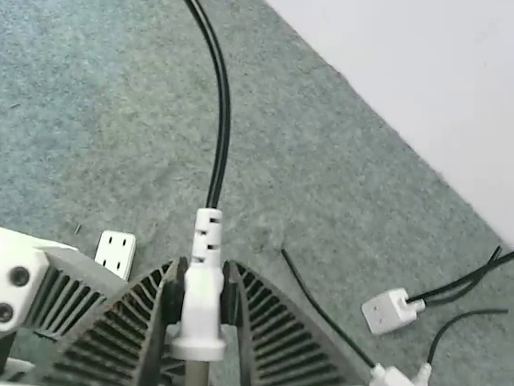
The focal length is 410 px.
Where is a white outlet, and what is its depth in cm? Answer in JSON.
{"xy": [116, 249], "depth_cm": 35.7}
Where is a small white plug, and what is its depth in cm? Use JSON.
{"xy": [387, 312], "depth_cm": 36.6}
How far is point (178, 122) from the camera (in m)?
0.470
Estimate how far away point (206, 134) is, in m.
0.469
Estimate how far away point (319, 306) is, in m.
0.391
